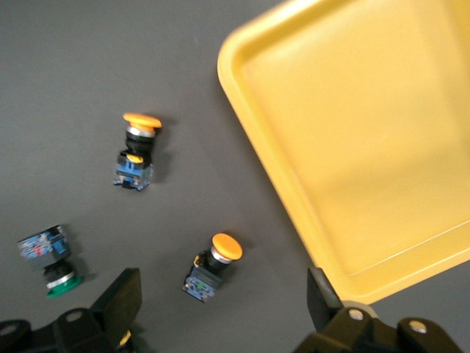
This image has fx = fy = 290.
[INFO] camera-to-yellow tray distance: 30.8cm
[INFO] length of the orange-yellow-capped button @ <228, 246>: 3.9cm
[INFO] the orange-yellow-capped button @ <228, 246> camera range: 33.3cm
